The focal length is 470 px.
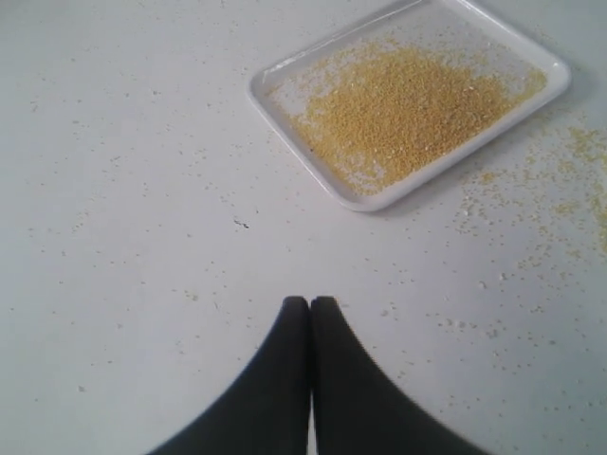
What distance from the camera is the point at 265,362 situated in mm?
85

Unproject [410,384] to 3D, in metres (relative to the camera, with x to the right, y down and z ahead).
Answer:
(0.069, 0.115, 0.303)

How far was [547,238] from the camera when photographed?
0.353m

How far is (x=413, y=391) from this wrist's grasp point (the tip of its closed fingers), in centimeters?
21.2

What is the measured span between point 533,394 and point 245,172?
26.8 centimetres

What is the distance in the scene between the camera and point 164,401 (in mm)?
306

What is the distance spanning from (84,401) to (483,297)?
27.8 cm

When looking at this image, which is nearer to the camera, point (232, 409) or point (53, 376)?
point (232, 409)

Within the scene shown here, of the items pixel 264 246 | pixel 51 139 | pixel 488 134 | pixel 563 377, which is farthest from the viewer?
pixel 51 139

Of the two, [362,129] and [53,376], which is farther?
[362,129]

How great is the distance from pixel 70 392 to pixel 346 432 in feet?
1.018

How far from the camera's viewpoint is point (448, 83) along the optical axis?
17.27 inches

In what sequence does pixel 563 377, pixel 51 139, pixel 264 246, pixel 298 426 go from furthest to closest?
pixel 51 139 > pixel 264 246 > pixel 563 377 > pixel 298 426

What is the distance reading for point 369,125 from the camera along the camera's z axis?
1.368 ft

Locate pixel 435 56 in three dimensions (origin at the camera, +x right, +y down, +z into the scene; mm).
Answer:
(130, -147, 461)

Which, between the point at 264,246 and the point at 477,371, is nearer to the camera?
the point at 477,371

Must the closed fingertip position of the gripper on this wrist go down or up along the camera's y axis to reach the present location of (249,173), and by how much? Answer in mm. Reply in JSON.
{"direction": "up", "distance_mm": 60}

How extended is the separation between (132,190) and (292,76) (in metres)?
0.188

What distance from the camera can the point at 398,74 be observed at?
450 mm

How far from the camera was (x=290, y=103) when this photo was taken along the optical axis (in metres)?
0.442

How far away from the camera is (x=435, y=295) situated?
0.334m

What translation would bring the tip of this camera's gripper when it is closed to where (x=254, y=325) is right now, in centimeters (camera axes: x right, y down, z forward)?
(-3.6, 5.2, 21.0)

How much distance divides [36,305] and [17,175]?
0.134 meters

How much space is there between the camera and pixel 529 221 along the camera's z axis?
36.2 centimetres

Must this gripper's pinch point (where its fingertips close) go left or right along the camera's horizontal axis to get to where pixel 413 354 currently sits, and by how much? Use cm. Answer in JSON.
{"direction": "right", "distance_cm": 7.2}

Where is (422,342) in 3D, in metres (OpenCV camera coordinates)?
(0.081, 0.092, 0.316)
